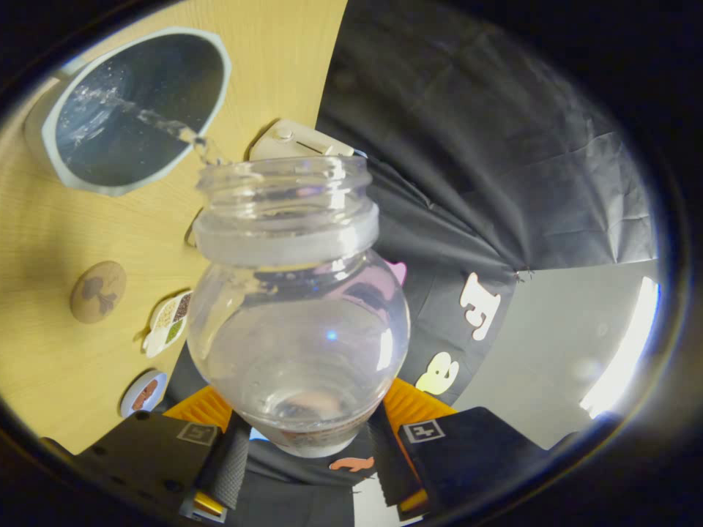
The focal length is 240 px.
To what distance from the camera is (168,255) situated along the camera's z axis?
0.29 metres

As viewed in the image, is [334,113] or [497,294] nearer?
[334,113]

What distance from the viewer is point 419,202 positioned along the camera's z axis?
105.3cm

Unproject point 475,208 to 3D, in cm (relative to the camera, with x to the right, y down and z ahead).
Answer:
(57.8, -28.6, 97.6)

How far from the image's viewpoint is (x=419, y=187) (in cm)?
100.4

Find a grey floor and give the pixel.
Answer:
(556, 344)

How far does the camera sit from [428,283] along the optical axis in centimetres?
100.4

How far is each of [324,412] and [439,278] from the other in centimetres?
104.8

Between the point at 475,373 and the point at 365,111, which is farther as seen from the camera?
the point at 475,373

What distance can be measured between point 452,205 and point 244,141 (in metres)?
0.94

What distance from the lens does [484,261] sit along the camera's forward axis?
113.7 cm

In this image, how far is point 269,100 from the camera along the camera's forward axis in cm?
27.8

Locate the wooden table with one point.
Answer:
[29,241]

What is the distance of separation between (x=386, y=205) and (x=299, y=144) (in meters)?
0.69

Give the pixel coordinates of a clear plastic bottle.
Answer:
[296, 307]

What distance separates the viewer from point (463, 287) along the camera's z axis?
1.07m

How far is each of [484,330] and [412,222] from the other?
750mm

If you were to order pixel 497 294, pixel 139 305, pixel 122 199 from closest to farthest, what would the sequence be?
pixel 122 199 < pixel 139 305 < pixel 497 294

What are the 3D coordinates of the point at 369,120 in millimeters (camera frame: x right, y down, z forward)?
(94, -627, 767)

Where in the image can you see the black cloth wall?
(483, 146)

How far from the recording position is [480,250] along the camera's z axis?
1.14 metres
